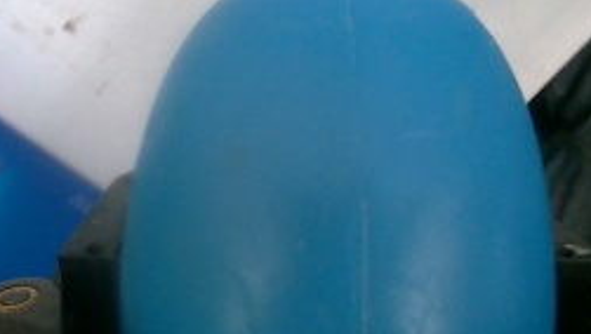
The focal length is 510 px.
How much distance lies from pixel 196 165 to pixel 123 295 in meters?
0.02

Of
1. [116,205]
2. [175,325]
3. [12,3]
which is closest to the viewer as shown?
[175,325]

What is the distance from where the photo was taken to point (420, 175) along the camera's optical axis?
67mm

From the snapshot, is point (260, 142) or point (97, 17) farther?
point (97, 17)

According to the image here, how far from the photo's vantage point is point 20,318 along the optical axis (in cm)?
6.5

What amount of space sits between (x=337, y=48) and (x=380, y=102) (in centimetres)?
1.0

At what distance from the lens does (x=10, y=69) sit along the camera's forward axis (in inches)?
12.50

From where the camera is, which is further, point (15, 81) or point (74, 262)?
point (15, 81)

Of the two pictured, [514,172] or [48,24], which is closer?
[514,172]

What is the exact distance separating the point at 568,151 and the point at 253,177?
1.700 feet

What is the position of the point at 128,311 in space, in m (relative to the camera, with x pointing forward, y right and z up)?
(0.069, -0.024, -0.020)

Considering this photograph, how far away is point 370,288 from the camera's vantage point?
63 millimetres

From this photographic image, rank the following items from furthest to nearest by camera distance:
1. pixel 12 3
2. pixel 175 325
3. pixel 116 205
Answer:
pixel 12 3
pixel 116 205
pixel 175 325

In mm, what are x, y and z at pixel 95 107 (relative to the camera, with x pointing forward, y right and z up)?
(328, -132, 40)

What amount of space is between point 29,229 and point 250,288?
9.70 inches

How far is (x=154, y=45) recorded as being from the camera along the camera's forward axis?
31.8 cm

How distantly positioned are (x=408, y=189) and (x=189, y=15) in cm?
27.7

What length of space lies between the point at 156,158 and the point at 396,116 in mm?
34

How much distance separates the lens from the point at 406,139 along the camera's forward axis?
0.07 m

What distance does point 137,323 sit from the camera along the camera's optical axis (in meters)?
0.07

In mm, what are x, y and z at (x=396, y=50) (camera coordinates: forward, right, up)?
(75, 14, 17)

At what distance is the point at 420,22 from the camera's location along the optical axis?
0.08 m

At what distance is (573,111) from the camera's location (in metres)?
0.51
